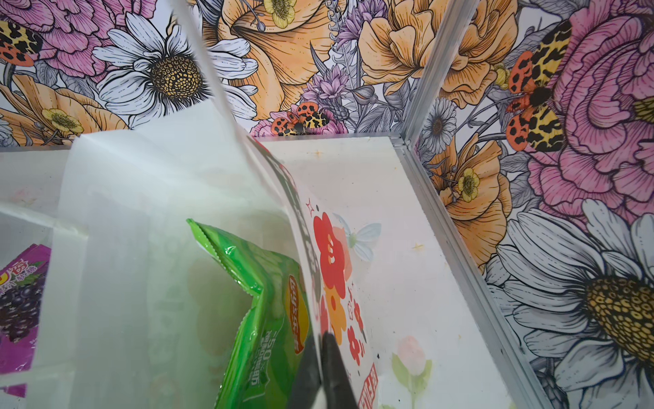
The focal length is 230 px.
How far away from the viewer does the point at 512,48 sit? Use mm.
368 millimetres
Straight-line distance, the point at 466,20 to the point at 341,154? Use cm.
34.1 centimetres
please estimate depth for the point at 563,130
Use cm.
31.0 centimetres
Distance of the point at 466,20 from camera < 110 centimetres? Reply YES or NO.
YES
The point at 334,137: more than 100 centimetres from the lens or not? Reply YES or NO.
NO
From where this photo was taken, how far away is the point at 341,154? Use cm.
59.2 centimetres
